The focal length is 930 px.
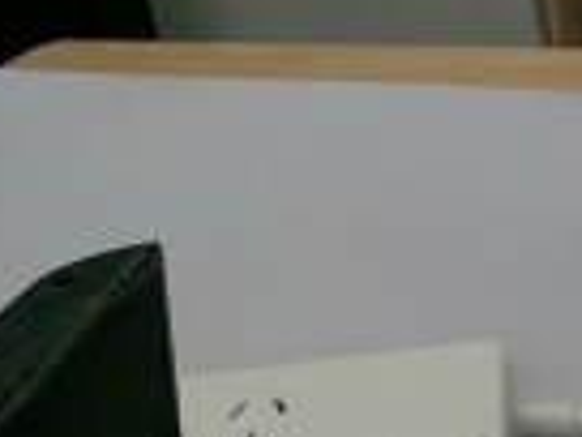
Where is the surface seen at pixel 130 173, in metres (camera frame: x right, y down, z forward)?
(-0.084, -0.024, 0.532)

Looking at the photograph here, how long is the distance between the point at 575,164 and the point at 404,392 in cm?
17.5

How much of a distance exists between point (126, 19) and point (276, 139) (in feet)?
4.358

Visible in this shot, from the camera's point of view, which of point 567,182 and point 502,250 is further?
point 567,182

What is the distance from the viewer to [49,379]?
0.079m

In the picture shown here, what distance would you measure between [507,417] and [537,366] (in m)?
0.051

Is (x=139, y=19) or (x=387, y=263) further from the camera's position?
(x=139, y=19)

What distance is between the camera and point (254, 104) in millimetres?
569

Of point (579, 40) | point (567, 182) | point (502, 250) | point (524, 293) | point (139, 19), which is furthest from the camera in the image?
point (139, 19)

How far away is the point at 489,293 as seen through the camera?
1.141ft

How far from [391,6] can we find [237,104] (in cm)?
124.1

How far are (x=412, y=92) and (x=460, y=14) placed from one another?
122.3 centimetres

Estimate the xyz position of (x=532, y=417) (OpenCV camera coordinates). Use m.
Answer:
(0.074, 0.061, 0.275)

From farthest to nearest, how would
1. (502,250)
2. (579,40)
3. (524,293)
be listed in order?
1. (579,40)
2. (502,250)
3. (524,293)

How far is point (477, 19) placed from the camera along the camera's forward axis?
1.670 meters

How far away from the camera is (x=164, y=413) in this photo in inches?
3.93

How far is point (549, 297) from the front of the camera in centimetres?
33.5

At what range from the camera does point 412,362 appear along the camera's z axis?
291mm

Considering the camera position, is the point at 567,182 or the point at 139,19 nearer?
the point at 567,182

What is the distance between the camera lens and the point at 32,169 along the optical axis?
573 millimetres

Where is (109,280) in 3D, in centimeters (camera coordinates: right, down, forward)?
(-1.7, 0.6, 9.3)

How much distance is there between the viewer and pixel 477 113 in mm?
479
